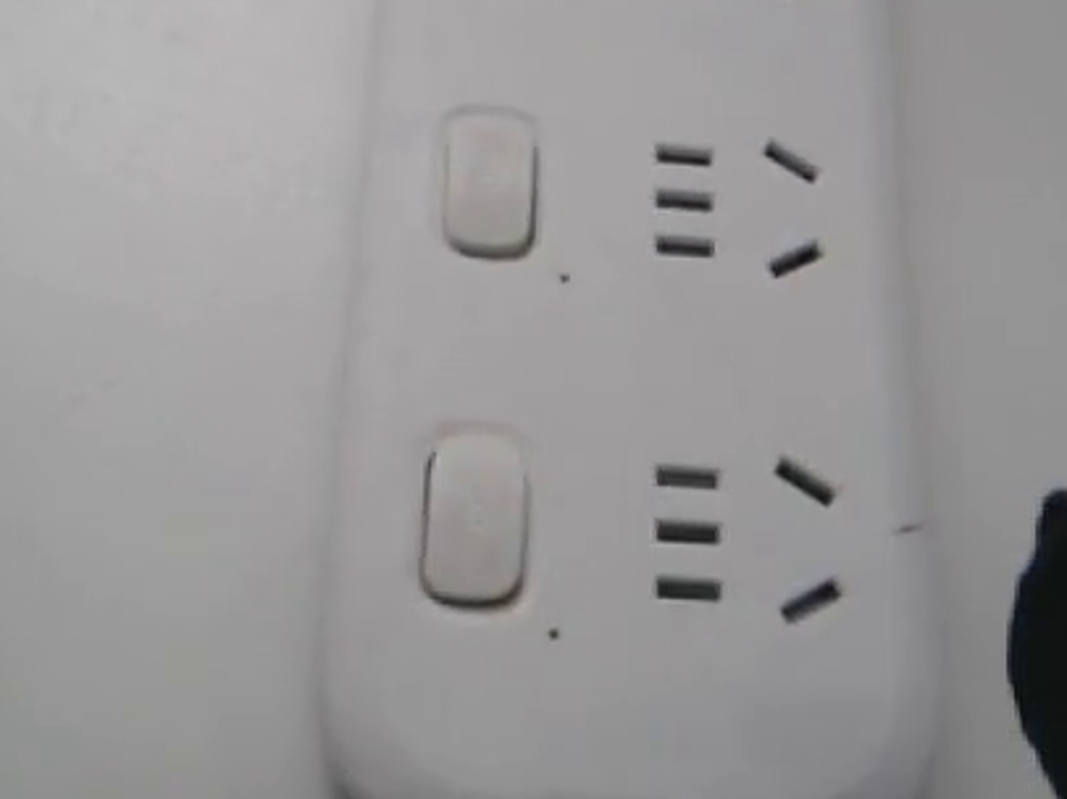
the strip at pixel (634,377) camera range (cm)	15.5
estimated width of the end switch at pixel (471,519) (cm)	1.2
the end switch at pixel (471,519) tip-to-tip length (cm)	1.9
